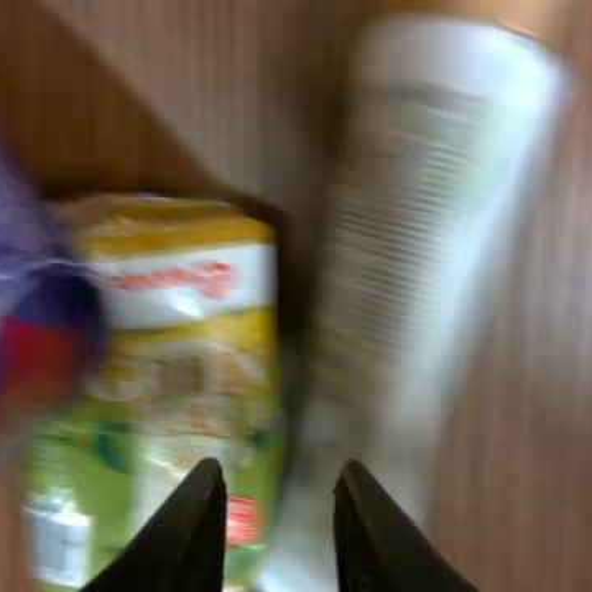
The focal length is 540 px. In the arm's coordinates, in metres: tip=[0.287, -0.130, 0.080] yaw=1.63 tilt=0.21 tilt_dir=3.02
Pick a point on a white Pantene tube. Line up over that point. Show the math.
White Pantene tube: at (459, 81)
Going straight down, the gripper lands at: (270, 371)
Error right in the picture ≈ 0.059 m
Error up in the picture ≈ 0.084 m
Picture right, in the arm's axes = (cos(yaw), sin(yaw)) = (cos(1.63), sin(1.63)) = (-0.059, 0.998)
Picture up, in the arm's axes = (-sin(yaw), cos(yaw)) = (-0.998, -0.059)
Move = error right * picture right + error up * picture up = 0.059 * (-0.059, 0.998) + 0.084 * (-0.998, -0.059) = (-0.087, 0.054) m
Target = tip + move = (0.287, -0.130) + (-0.087, 0.054) = (0.200, -0.076) m
Length of the move = sqrt((-0.087)^2 + 0.054^2) = 0.102 m
Lined up already (within 0.02 m)? 0.102 >= 0.02, so no
